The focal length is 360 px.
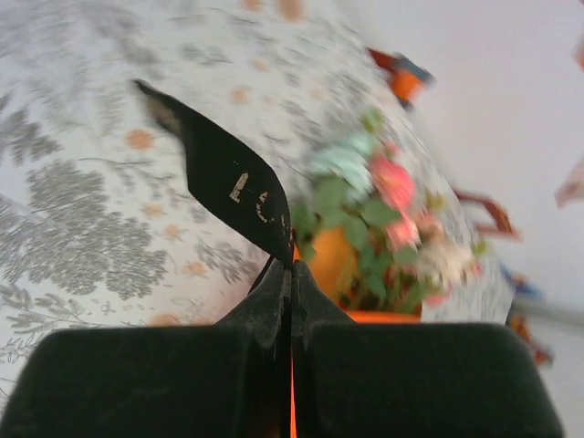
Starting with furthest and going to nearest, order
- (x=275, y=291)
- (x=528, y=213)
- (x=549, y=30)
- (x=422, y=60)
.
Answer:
(x=528, y=213) > (x=422, y=60) > (x=549, y=30) > (x=275, y=291)

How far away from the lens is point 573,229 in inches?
24.83

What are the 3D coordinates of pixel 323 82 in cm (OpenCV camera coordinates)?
(4.6, -18.0, 46.8)

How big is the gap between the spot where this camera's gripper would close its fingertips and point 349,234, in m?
0.319

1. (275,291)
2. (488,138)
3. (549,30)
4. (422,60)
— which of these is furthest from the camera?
(488,138)

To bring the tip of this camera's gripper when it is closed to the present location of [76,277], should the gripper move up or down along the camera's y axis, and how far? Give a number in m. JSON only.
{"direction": "down", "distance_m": 0.032}

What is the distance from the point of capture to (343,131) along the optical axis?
496 millimetres

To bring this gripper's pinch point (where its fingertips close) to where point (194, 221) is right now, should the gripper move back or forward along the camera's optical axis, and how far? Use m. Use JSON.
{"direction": "forward", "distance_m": 0.224}

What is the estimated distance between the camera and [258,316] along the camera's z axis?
0.085 metres

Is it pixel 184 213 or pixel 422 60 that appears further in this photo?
pixel 422 60

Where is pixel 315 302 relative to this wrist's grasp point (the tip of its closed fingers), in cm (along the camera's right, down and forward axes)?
(0.6, 0.3, -5.5)

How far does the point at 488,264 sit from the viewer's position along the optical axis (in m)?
0.808

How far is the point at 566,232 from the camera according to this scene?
2.114 feet

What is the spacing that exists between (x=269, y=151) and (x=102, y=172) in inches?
7.21

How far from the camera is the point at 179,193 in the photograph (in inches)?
14.20

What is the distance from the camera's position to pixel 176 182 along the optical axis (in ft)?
1.175

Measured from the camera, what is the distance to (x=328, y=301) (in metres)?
0.095

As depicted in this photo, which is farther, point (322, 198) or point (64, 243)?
point (322, 198)

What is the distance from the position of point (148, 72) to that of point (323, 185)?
0.223 meters

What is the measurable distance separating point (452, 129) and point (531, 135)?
0.365 feet

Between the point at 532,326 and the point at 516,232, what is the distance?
0.364 m

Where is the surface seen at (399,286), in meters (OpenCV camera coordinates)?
(0.161, 0.098, 0.518)

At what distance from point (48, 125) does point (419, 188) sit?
20.13 inches

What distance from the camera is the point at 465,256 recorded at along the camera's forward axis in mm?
548

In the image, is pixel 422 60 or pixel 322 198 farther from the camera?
pixel 422 60

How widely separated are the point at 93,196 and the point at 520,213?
2.300 feet

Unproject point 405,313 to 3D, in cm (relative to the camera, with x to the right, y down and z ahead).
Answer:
(17.0, 13.6, 51.8)
